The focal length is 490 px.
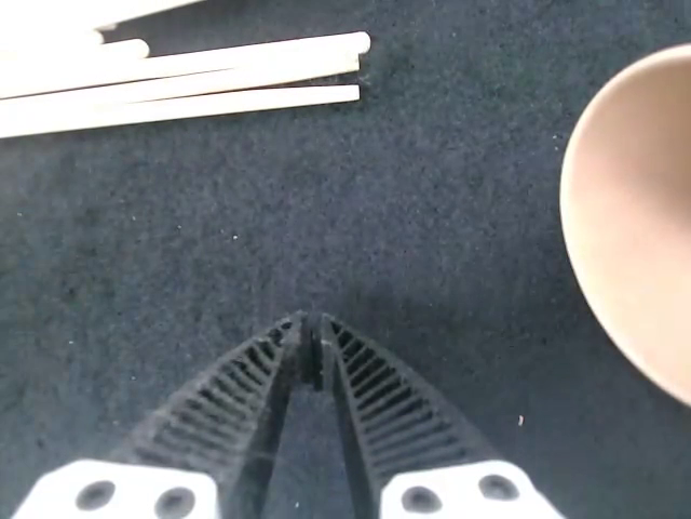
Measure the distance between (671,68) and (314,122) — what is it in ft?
0.29

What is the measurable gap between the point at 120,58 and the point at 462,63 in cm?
10.3

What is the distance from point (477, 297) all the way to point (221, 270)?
2.93 inches

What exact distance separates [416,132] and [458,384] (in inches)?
2.88

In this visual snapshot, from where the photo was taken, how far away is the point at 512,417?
0.439ft

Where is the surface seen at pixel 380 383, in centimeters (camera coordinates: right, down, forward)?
(0.9, 2.7, 10.4)

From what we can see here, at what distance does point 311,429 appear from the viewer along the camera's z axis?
128 mm

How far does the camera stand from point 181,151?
0.15 m

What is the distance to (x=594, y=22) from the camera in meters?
0.14

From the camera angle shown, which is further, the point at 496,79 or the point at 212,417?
the point at 496,79

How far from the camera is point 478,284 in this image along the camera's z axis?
0.455 ft

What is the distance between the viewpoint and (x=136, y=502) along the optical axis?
0.07m

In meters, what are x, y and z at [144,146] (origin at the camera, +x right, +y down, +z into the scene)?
(-0.060, -0.033, 0.151)

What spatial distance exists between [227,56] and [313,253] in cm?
6.5

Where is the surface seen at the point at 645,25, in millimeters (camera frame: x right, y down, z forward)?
(89, -67, 143)

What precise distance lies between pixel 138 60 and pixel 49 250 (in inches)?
2.52

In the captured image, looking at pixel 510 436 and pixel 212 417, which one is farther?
pixel 510 436

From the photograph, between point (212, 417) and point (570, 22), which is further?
point (570, 22)

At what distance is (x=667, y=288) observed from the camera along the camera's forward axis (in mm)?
130

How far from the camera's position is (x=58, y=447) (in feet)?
0.47

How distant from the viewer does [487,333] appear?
13.7 cm
